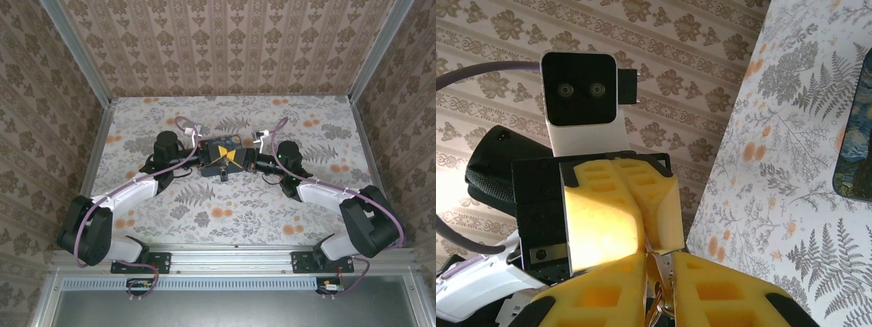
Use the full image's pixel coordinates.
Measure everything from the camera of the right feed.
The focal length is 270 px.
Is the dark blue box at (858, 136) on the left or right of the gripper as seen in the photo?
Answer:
right
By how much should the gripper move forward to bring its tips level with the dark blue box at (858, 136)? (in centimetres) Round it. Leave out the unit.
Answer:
12
